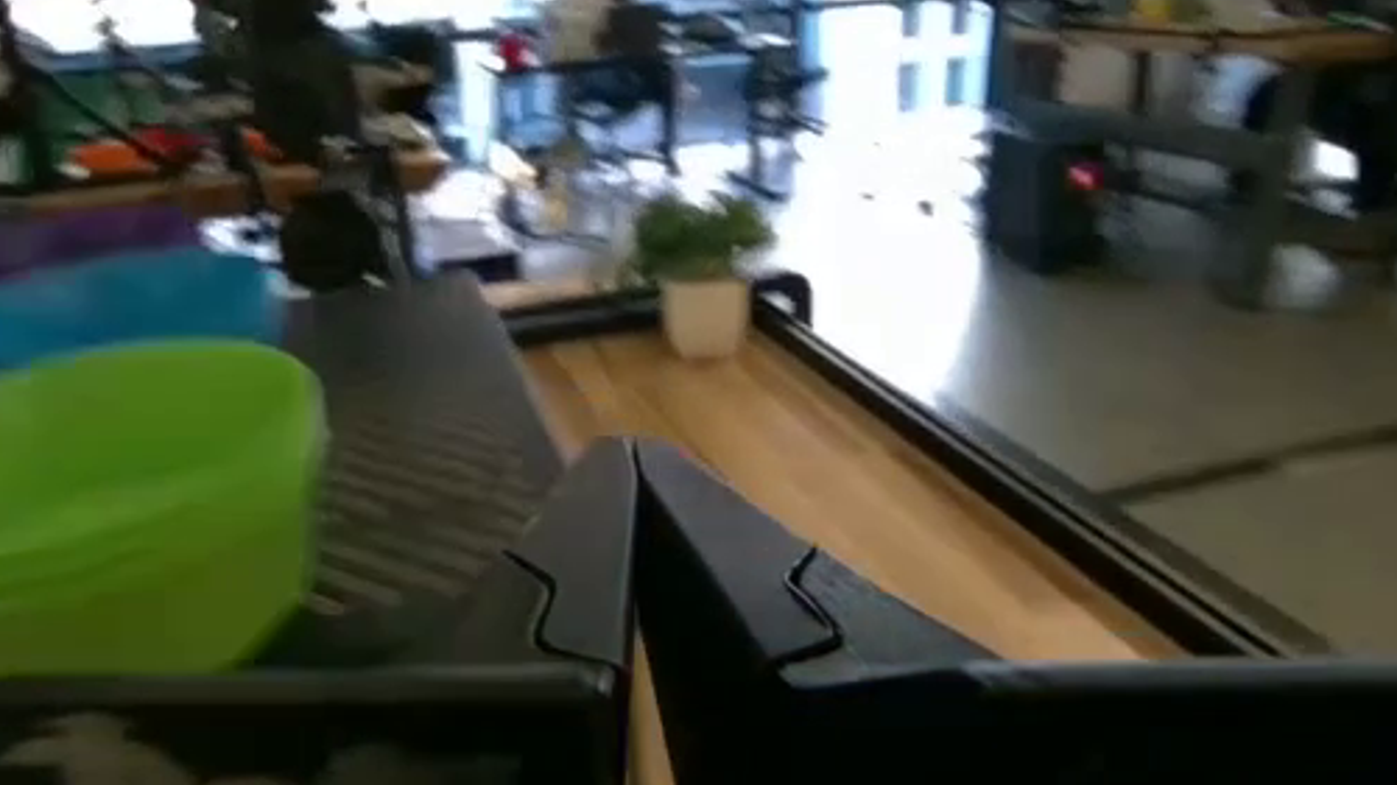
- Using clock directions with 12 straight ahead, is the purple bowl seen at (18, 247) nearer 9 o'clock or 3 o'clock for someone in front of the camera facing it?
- 3 o'clock
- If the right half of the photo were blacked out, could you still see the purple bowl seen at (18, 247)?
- Yes
